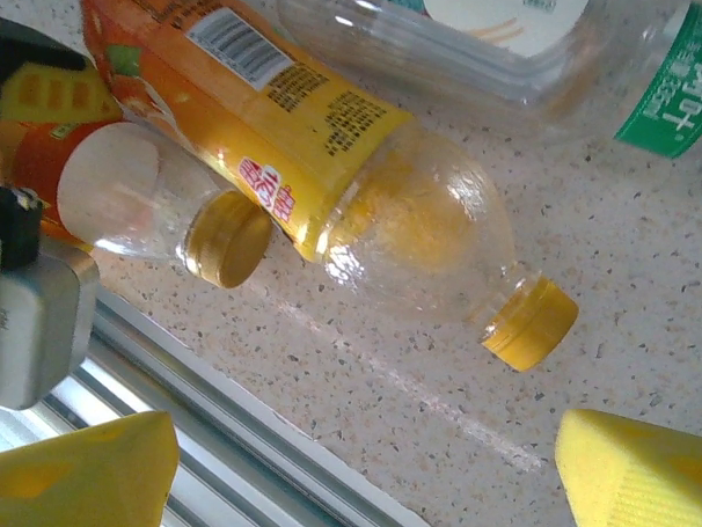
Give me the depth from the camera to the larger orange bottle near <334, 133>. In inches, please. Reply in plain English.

Looking through the camera, the larger orange bottle near <334, 133> is about 5.5 inches away.

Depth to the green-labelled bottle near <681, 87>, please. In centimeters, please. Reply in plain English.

The green-labelled bottle near <681, 87> is at a depth of 11.7 centimeters.

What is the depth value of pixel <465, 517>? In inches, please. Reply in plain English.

Pixel <465, 517> appears at a camera distance of 7.7 inches.

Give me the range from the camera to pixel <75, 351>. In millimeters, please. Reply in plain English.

The camera is separated from pixel <75, 351> by 134 millimeters.

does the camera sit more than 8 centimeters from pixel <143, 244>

yes

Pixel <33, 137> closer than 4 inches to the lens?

no

